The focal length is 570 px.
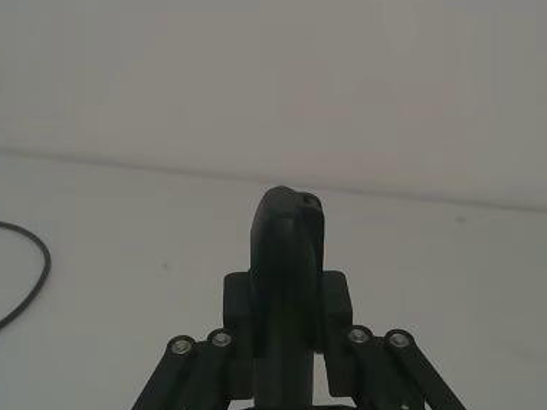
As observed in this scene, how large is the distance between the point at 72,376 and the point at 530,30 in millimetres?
466

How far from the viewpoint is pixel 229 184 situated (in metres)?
0.602

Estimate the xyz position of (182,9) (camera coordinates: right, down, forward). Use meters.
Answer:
(-0.090, -0.193, 0.545)

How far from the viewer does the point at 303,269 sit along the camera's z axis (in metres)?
0.151

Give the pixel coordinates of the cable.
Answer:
(46, 262)

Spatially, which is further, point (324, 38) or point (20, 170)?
point (20, 170)

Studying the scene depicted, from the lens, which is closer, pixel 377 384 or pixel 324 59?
pixel 377 384

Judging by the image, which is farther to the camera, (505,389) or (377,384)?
(505,389)

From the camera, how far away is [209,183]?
23.75 inches

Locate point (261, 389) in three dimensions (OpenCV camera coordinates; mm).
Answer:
(-3, 49, 154)

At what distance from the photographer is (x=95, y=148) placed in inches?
25.61

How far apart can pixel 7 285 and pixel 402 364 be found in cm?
40.9

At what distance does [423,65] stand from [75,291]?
370mm

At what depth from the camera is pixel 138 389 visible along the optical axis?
380 millimetres

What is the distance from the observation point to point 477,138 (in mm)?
557

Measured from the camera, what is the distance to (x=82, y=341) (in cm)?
41.4

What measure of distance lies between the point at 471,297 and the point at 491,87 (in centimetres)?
20.1

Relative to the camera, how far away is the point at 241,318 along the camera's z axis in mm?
154
